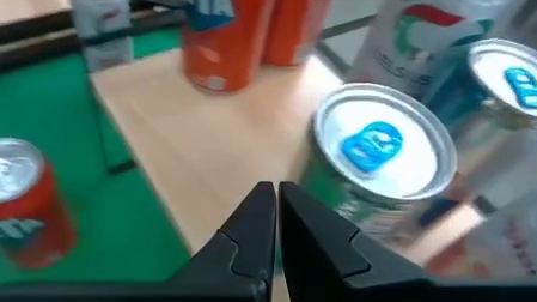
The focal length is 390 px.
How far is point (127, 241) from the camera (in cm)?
38.3
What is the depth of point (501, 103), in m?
0.164
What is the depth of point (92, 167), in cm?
42.7
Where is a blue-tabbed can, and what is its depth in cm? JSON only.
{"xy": [383, 167], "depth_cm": 14.5}
